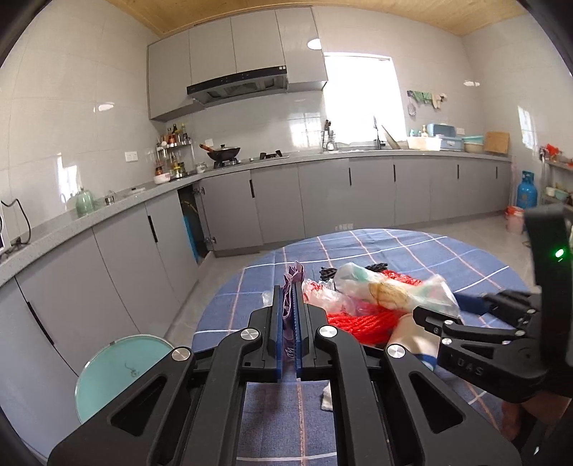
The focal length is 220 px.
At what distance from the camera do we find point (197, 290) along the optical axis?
1468mm

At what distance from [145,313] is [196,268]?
2.182 feet

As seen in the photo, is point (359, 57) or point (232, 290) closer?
point (232, 290)

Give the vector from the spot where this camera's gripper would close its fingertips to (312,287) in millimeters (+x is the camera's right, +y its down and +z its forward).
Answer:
(34, 28, 127)

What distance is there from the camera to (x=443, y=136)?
1.819m

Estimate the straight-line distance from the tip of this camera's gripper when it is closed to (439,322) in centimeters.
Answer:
12.9

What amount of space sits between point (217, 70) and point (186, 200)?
4.178ft

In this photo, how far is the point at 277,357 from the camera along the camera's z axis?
71 millimetres

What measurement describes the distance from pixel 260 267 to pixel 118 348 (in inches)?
13.15

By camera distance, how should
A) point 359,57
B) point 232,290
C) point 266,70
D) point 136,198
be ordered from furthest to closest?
point 359,57
point 266,70
point 136,198
point 232,290

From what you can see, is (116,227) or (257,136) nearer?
(116,227)

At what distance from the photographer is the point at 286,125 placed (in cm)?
208.7

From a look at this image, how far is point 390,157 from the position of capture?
1.665 metres

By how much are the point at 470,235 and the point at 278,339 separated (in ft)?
7.657

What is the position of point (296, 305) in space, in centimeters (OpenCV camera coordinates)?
(0.6, 3.3, 10.0)

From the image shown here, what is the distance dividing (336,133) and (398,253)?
205.4cm

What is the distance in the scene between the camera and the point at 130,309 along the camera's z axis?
0.738 m

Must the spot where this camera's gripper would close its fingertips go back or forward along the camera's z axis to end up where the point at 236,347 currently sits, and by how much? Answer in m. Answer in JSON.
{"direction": "back", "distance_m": 0.061}

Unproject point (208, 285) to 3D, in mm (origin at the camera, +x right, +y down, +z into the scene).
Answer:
(-550, 371, 1526)

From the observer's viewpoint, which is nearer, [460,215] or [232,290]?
[232,290]

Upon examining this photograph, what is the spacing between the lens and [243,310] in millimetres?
326

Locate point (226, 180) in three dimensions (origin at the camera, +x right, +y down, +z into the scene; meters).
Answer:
(-0.466, -0.443, 1.724)

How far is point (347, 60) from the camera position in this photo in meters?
1.841

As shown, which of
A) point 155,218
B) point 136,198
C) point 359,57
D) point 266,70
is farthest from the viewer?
point 359,57

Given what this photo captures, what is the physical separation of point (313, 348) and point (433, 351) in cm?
15.9

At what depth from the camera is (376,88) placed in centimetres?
194.3

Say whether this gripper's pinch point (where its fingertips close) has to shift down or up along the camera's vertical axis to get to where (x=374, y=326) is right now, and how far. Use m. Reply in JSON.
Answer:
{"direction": "down", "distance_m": 0.057}
